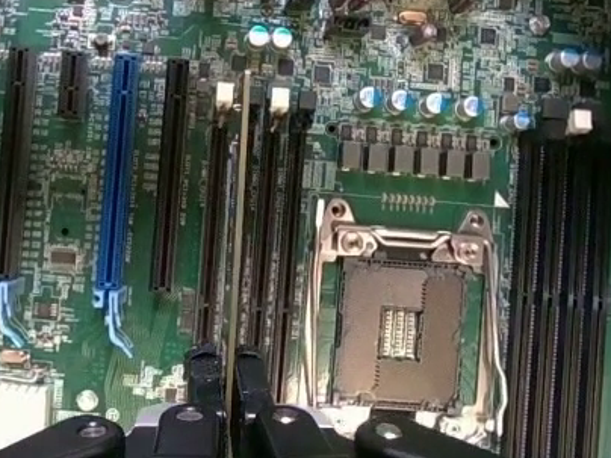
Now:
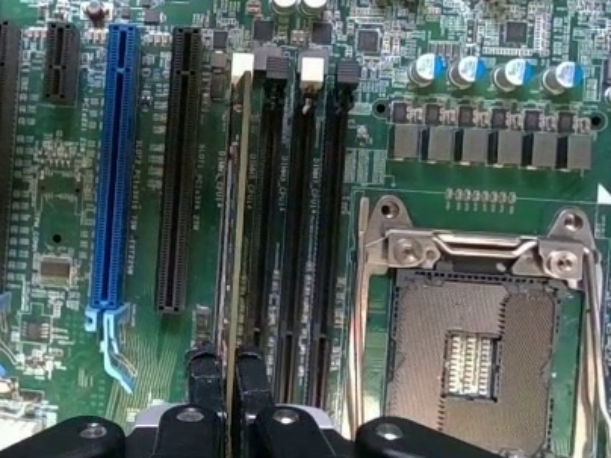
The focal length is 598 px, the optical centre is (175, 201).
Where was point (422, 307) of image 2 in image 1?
[363, 287]
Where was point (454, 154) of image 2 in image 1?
[388, 166]
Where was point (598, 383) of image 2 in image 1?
[494, 345]
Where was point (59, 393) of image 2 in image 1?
[65, 363]
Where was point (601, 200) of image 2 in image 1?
[497, 204]
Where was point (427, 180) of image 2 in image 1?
[367, 186]
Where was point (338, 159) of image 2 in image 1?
[298, 168]
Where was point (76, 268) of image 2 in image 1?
[81, 256]
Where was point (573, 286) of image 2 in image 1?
[477, 270]
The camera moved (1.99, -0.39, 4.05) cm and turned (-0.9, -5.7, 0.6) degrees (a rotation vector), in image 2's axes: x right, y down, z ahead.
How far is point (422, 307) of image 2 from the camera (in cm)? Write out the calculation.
In image 1: (363, 287)
Lens distortion: small
With the camera's turn undone = (363, 287) rotated by (0.9, 5.7, -0.6) degrees = (431, 278)
Disparity in y = 278 - 307 = -29 px
Pixels from centre = 278 - 201 = 77 px
Depth = (focal length · move down - pixels from centre · move ahead) / disparity = (598 · (-0.39) - 77 · 4.05) / (-29) = (-233.22 - 311.85) / (-29) = -545.07 / (-29) = 18.8 cm
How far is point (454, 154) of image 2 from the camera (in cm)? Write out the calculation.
In image 1: (388, 166)
Lens distortion: small
With the camera's turn undone = (388, 166) rotated by (0.9, 5.7, -0.6) degrees = (458, 152)
Disparity in x = 458 - 454 = 4 px, too small to triangulate
Estimated depth ≈ 18.5 cm
